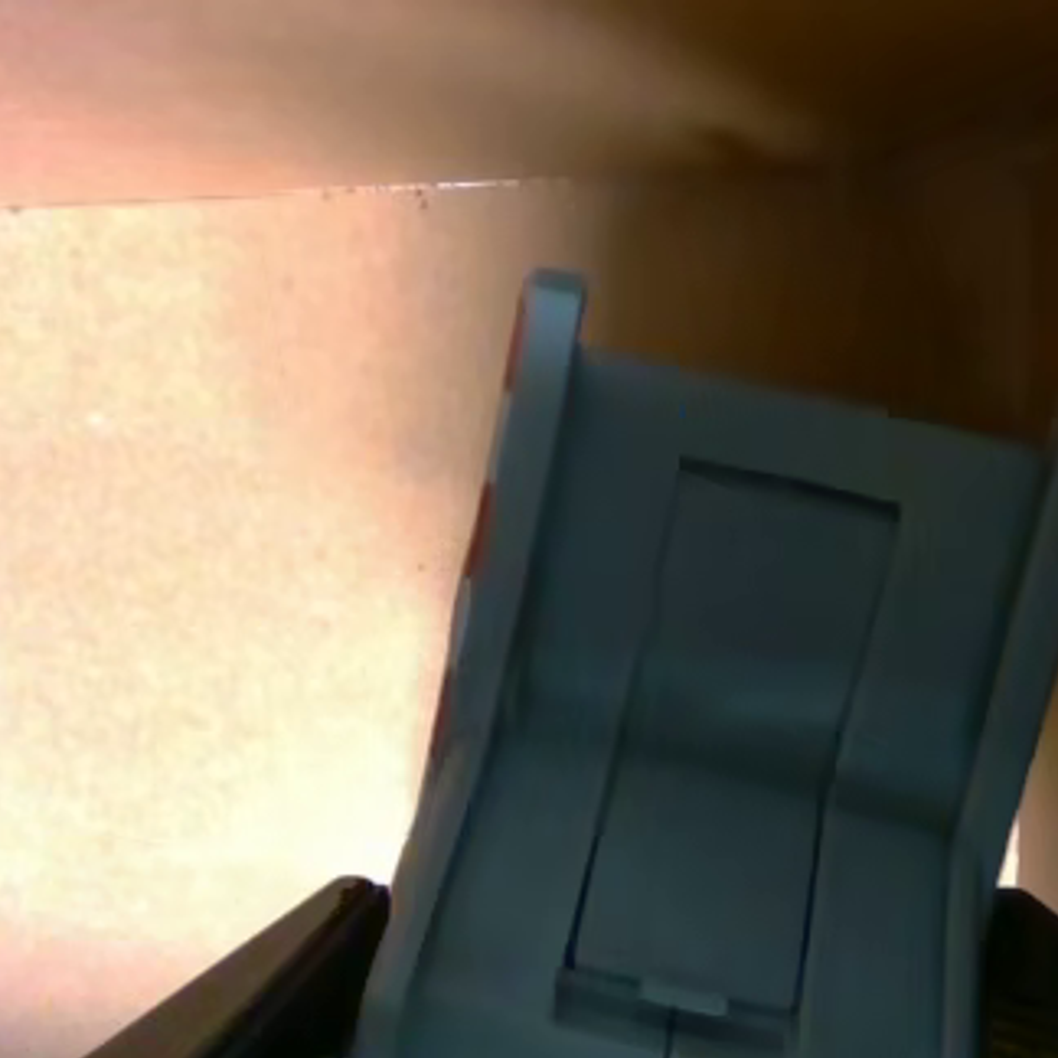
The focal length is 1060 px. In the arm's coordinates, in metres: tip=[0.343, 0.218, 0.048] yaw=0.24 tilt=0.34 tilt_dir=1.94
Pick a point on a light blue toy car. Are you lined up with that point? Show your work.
Light blue toy car: at (729, 752)
Where the gripper would land: (667, 972)
Offset right in the picture ≈ 0.005 m
Offset up in the picture ≈ 0.022 m
Picture right, in the arm's axes = (cos(yaw), sin(yaw)) = (cos(0.24), sin(0.24)) = (0.971, 0.238)
Picture up, in the arm's axes = (-sin(yaw), cos(yaw)) = (-0.238, 0.971)
Move = offset right * picture right + offset up * picture up = 0.005 * (0.971, 0.238) + 0.022 * (-0.238, 0.971) = (0.000, 0.023) m
Goal = tip + move = (0.343, 0.218) + (0.000, 0.023) = (0.343, 0.241) m
Distance to move = sqrt(0.000^2 + 0.023^2) = 0.023 m
Lined up (within 0.02 m)? 0.023 >= 0.02, so no
